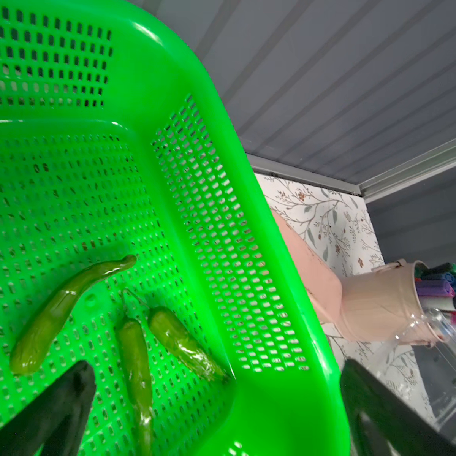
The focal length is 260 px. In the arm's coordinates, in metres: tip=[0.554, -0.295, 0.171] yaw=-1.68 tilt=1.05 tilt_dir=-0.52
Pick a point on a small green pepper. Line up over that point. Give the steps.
Small green pepper: at (30, 349)
Where the gripper would land: (111, 367)
Gap right in the picture ≈ -0.057 m
Gap up in the picture ≈ 0.011 m
Picture right, in the arm's axes = (cos(yaw), sin(yaw)) = (cos(-1.68), sin(-1.68)) = (-0.109, -0.994)
Picture up, in the arm's axes = (-sin(yaw), cos(yaw)) = (0.994, -0.109)
Move = gap right × picture right + gap up × picture up = -0.057 × (-0.109, -0.994) + 0.011 × (0.994, -0.109) = (0.017, 0.055) m
Goal = tip + move = (0.554, -0.295) + (0.017, 0.055) = (0.571, -0.240) m
Length of the move = √(0.017² + 0.055²) = 0.058 m
Lined up to begin with (within 0.02 m)? 0.058 ≥ 0.02, so no
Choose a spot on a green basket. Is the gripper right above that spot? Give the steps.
Green basket: at (38, 157)
Where the gripper would land: (111, 367)
Gap right in the picture ≈ -0.087 m
Gap up in the picture ≈ 0.148 m
Picture right, in the arm's axes = (cos(yaw), sin(yaw)) = (cos(-1.68), sin(-1.68)) = (-0.109, -0.994)
Picture up, in the arm's axes = (-sin(yaw), cos(yaw)) = (0.994, -0.109)
Move = gap right × picture right + gap up × picture up = -0.087 × (-0.109, -0.994) + 0.148 × (0.994, -0.109) = (0.157, 0.070) m
Goal = tip + move = (0.554, -0.295) + (0.157, 0.070) = (0.711, -0.225) m
Length of the move = √(0.157² + 0.070²) = 0.172 m
Lined up (within 0.02 m)? 0.172 ≥ 0.02, so no
